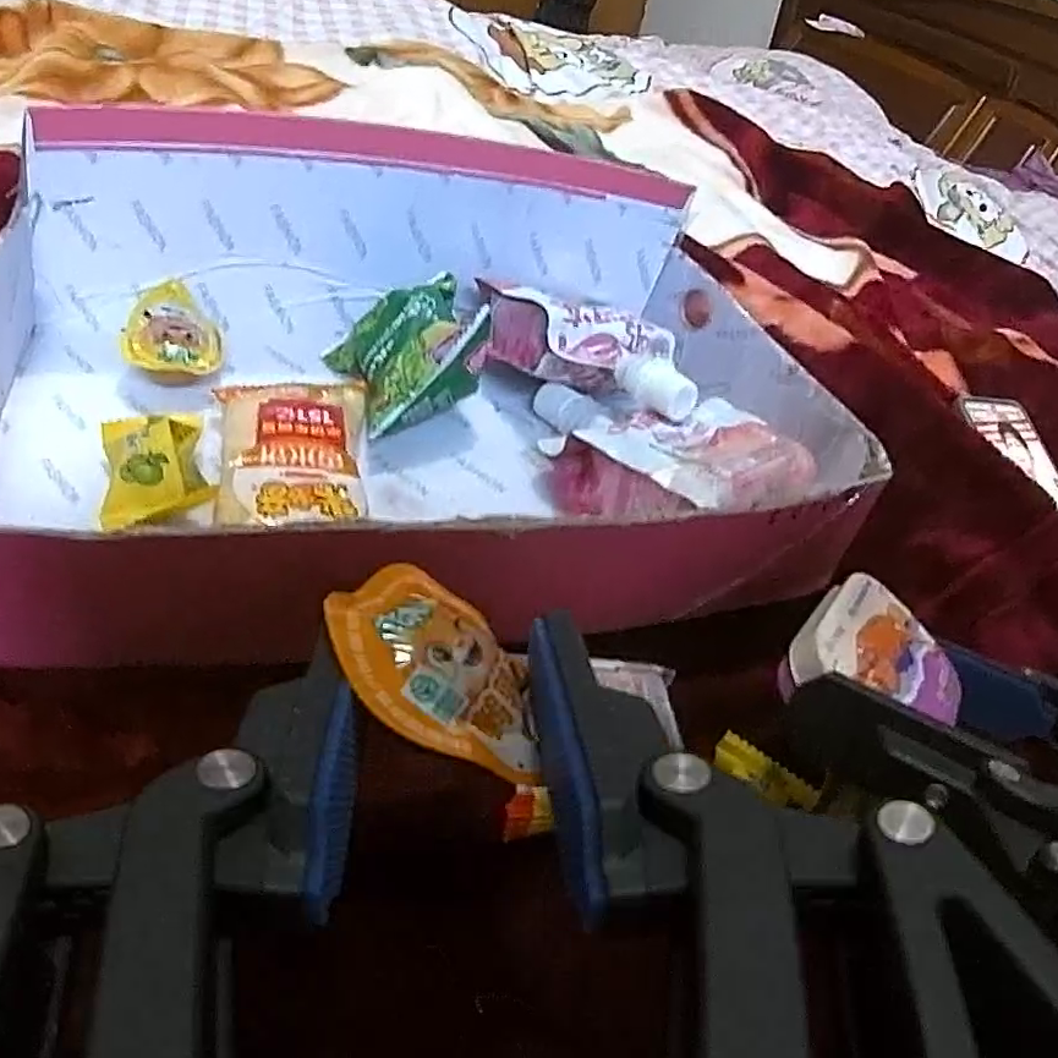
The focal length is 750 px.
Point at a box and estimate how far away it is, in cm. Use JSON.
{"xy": [286, 220], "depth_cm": 27.3}
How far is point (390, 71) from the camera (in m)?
0.660
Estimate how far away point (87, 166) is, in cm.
23.3
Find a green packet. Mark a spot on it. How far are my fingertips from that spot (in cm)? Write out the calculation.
Where the fingertips would meet: pixel (440, 632), depth ≈ 13.1 cm
Green packet: pixel (415, 358), depth ≈ 24.4 cm
Forward = object depth − fingertip depth = 24.4 − 13.1 = 11.3 cm
Right of the fingertips ≈ -0.8 cm
Down from the fingertips ≈ -6.0 cm
Straight-line distance = √(forward² + right² + down²) = √(11.3² + (-0.8)² + (-6.0)²) = 12.8 cm
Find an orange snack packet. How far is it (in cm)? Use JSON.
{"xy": [422, 657], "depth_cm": 10.5}
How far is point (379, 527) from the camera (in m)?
0.146
